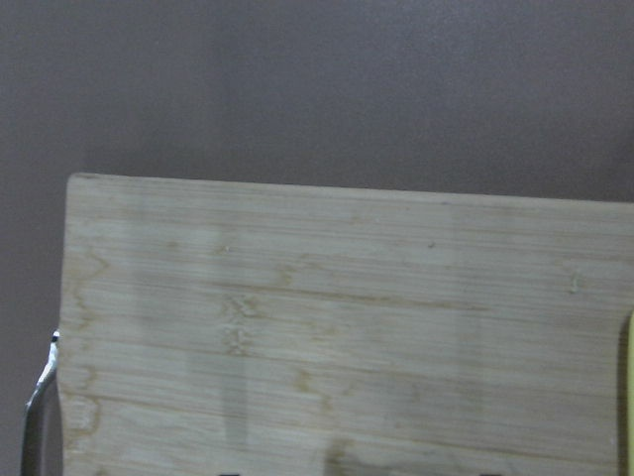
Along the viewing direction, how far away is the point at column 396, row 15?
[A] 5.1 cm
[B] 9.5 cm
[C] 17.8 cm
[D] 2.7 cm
[C]
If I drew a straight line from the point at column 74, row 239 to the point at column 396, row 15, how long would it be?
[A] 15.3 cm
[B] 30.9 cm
[A]
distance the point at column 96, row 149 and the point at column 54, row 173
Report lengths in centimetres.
2.2 cm
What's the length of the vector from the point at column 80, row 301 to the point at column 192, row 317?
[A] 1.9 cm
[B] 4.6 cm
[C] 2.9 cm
[B]
